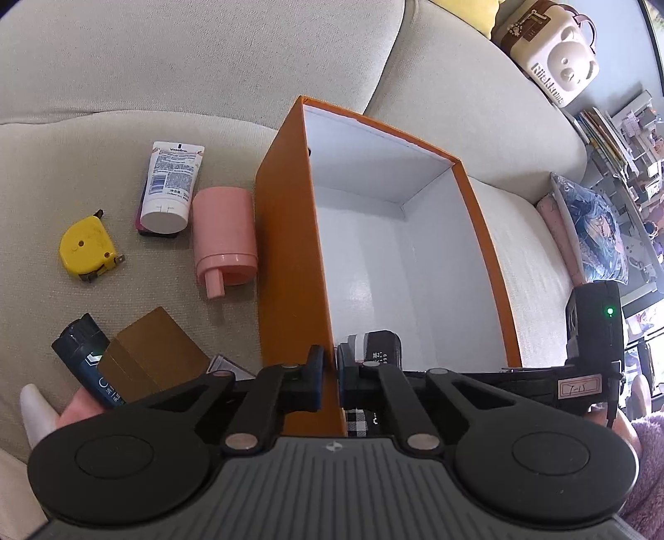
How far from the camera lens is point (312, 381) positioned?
0.10 m

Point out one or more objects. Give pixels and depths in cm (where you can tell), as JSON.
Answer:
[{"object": "white tube", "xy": [170, 187], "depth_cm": 23.2}, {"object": "brown carton", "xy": [145, 353], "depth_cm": 16.6}, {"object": "pink bottle", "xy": [224, 241], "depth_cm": 22.7}, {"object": "yellow tape measure", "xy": [87, 249], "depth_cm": 19.5}, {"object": "case", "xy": [380, 351]}, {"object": "patterned cushion", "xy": [594, 224], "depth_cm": 61.8}]

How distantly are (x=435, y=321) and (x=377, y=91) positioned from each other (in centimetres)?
36.8

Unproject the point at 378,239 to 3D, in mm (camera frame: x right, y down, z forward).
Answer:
(52, -45, 376)

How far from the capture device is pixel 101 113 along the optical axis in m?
0.27

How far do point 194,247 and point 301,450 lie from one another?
0.705ft

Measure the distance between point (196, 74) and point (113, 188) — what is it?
0.635ft

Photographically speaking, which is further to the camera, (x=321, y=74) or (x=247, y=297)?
(x=321, y=74)

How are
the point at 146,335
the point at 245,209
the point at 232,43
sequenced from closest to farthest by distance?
1. the point at 146,335
2. the point at 245,209
3. the point at 232,43

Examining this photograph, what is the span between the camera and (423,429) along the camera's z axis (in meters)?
0.06

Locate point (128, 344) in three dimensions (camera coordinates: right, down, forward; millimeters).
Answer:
(-131, 43, 158)

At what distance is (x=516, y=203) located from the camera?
0.69 metres

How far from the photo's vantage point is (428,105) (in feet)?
1.56

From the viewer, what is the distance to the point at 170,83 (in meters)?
0.30

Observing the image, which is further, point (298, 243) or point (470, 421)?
point (298, 243)

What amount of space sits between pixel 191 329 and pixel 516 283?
524mm

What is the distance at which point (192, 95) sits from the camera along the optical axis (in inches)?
13.09

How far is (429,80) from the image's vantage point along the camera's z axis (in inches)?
17.28
